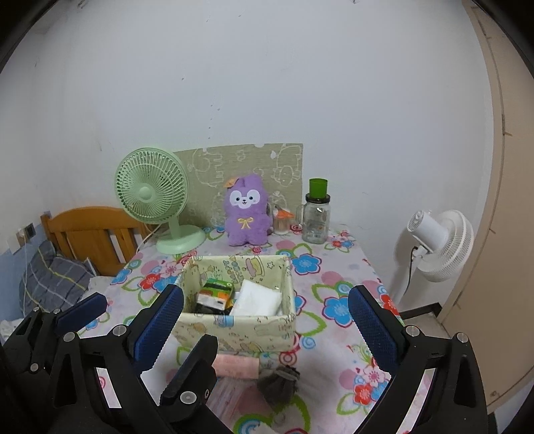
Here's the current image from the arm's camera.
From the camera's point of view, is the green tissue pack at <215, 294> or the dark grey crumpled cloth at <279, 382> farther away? the green tissue pack
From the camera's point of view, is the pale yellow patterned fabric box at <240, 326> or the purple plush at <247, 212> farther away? the purple plush
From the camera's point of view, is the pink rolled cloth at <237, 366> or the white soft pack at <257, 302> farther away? the white soft pack
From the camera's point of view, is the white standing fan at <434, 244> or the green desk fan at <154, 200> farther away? the white standing fan
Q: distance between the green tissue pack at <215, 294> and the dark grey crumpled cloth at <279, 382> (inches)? approximately 7.3 in
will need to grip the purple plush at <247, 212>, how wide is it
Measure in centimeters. approximately 12.9 cm
